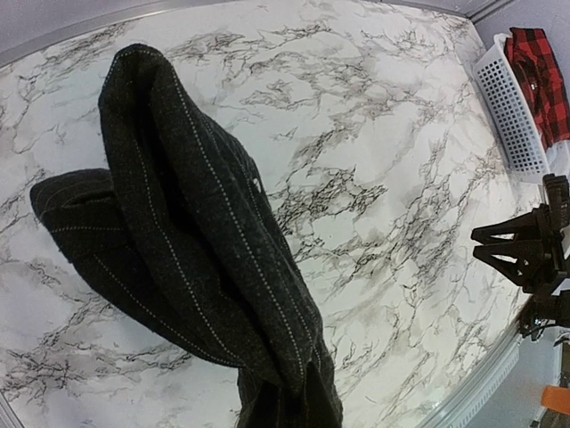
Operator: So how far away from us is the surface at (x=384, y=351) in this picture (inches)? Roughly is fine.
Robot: Approx. 15 inches.
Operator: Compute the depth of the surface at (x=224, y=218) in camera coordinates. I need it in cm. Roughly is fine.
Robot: Approx. 8 centimeters.
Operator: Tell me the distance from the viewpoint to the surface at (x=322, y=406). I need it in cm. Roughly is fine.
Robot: Approx. 7 centimeters.
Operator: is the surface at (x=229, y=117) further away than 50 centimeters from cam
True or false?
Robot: False.
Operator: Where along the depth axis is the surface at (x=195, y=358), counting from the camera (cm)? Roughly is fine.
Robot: Approx. 28 centimeters.
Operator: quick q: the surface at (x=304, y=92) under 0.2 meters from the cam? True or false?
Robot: False.
